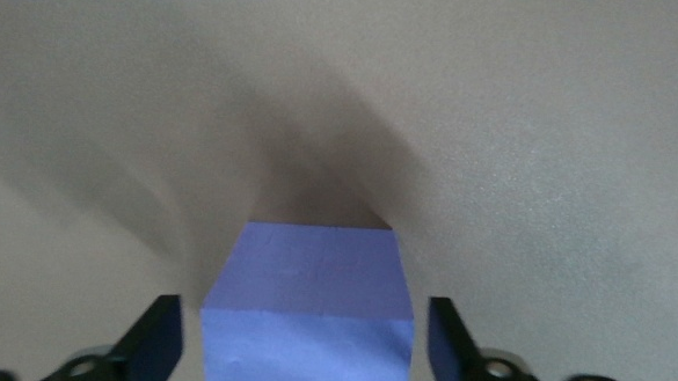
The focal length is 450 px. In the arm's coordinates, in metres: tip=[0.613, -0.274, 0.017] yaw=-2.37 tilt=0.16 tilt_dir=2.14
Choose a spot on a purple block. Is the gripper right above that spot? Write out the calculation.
Purple block: pixel (307, 319)
Going straight down, the gripper lands at: (304, 325)
Error right in the image ~ 0.005 m
Error up in the image ~ 0.026 m
Image right, in the arm's axes = (cos(yaw), sin(yaw)) = (cos(-2.37), sin(-2.37)) = (-0.717, -0.697)
Image up, in the arm's axes = (-sin(yaw), cos(yaw)) = (0.697, -0.717)
Move = error right * image right + error up * image up = 0.005 * (-0.717, -0.697) + 0.026 * (0.697, -0.717) = (0.015, -0.022) m
Goal = tip + move = (0.613, -0.274) + (0.015, -0.022) = (0.628, -0.296) m
Length of the move = sqrt(0.015**2 + (-0.022)**2) = 0.027 m
Lined up (within 0.02 m)? 0.027 >= 0.02, so no
